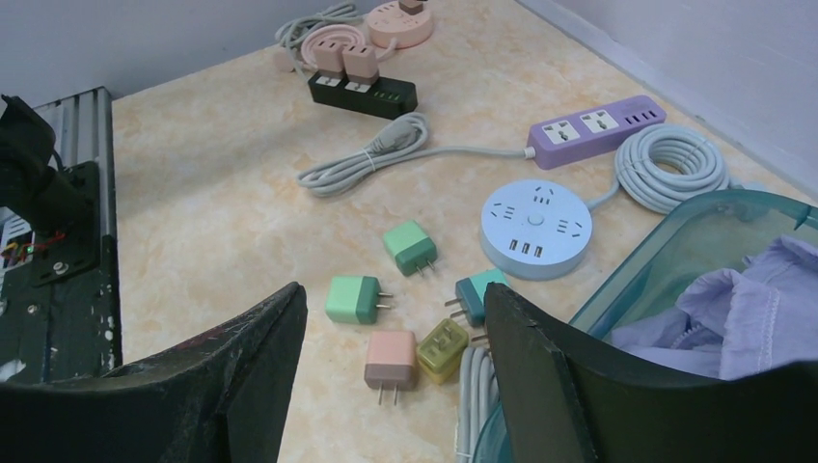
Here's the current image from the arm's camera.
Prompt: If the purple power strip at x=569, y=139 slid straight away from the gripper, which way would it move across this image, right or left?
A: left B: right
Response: B

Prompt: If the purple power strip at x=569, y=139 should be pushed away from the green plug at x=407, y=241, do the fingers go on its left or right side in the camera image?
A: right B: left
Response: B

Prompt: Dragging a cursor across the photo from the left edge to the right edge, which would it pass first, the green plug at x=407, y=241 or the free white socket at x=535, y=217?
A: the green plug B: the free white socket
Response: A

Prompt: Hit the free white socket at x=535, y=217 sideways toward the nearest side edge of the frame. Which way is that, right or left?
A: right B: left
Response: A

